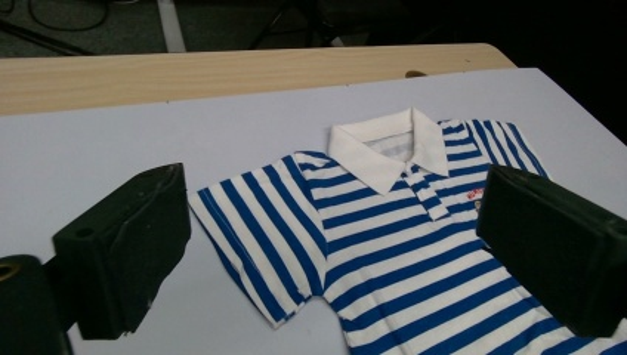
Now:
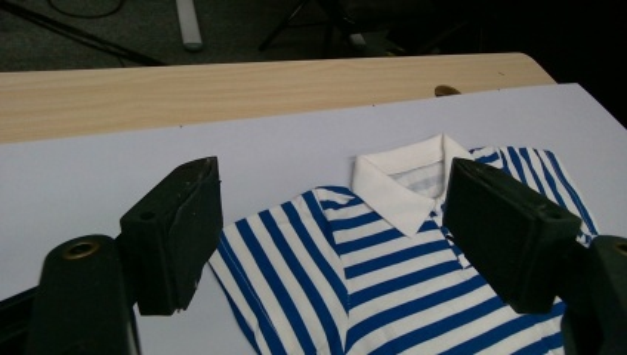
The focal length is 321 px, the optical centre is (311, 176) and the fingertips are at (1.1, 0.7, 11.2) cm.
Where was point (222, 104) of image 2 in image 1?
[206, 85]
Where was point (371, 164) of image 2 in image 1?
[346, 133]
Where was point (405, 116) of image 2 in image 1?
[377, 93]
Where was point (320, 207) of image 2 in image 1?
[298, 169]
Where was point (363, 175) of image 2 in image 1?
[338, 142]
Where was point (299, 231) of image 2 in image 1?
[279, 189]
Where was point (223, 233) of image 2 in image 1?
[208, 191]
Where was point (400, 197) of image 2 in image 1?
[373, 161]
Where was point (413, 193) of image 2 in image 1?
[385, 157]
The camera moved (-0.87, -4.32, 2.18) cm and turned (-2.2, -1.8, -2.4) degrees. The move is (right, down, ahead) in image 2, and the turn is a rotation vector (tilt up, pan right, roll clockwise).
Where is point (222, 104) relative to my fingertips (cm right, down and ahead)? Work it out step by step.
Same point in image 1: (206, 85)
Lens distortion: small
With the camera's turn undone = (206, 85) rotated by (2.2, 1.8, 2.4) degrees = (220, 68)
Disparity in y = 68 - 104 = -36 px
Pixels from centre = 68 - 176 = -108 px
Depth = (focal length · move down - pixels from centre · move ahead) / disparity = (321 · (-4.32) - (-108) · 2.18) / (-36) = (-1386.72 - (-235.44)) / (-36) = -1151.28 / (-36) = 32.0 cm
Right of the camera = (x - centre x) · depth / focal length = (222 - 311) · 32.0 / 321 = -8.9 cm
Down from the camera = (y - centre y) · depth / focal length = (104 - 176) · 32.0 / 321 = -7.2 cm
From the fingertips = (right, down, depth) - fingertips = (-8.9, -7.2, 32.0) - (1.1, 0.7, 11.2) = (-10.0, -7.9, 20.8) cm
Between the fingers? no
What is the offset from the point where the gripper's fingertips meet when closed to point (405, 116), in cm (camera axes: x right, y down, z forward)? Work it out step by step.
Same point in image 1: (377, 93)
Lens distortion: small
With the camera's turn undone = (377, 93) rotated by (2.2, 1.8, 2.4) degrees = (392, 82)
Disparity in y = 82 - 116 = -34 px
Pixels from centre = 82 - 176 = -94 px
Depth = (focal length · move down - pixels from centre · move ahead) / disparity = (321 · (-4.32) - (-94) · 2.18) / (-34) = (-1386.72 - (-204.92)) / (-34) = -1181.8 / (-34) = 34.8 cm
Right of the camera = (x - centre x) · depth / focal length = (405 - 311) · 34.8 / 321 = 10.2 cm
Down from the camera = (y - centre y) · depth / focal length = (116 - 176) · 34.8 / 321 = -6.5 cm
From the fingertips = (right, down, depth) - fingertips = (10.2, -6.5, 34.8) - (1.1, 0.7, 11.2) = (9.1, -7.2, 23.6) cm
Between the fingers? no
